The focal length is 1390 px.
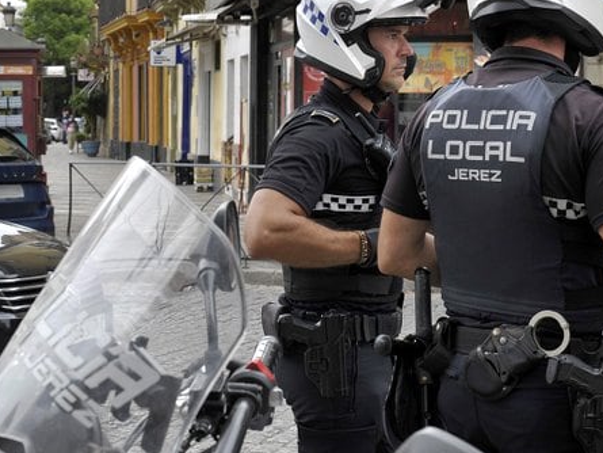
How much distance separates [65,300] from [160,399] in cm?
23

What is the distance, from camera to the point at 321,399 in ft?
11.2

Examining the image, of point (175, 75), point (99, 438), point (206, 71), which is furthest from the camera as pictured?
point (175, 75)

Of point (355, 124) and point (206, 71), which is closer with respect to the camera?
point (355, 124)

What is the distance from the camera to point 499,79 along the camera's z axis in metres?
2.83

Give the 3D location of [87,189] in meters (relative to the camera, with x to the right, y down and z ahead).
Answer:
(-2.46, -0.43, 15.90)

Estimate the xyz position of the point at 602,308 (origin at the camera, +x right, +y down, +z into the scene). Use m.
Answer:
(0.59, 0.16, 2.75)

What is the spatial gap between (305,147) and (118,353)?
1.47 metres

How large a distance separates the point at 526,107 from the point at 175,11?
30.8 metres

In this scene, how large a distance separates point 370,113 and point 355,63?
154mm

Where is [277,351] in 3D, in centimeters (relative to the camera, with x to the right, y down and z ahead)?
(-4, 23, 251)

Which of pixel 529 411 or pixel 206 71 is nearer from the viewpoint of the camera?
pixel 529 411

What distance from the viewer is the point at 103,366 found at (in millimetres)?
2095

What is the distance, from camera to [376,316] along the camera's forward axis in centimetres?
356

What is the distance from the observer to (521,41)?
9.49 feet

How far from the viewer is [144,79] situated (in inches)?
1703

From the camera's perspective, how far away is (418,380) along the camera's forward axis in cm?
305

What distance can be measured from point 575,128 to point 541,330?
1.31 ft

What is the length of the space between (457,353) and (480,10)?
718 millimetres

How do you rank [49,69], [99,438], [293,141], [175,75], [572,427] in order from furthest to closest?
[49,69]
[175,75]
[293,141]
[572,427]
[99,438]

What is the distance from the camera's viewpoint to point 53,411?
6.69 ft

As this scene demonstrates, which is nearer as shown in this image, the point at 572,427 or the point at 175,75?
the point at 572,427

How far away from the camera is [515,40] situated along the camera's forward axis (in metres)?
2.90
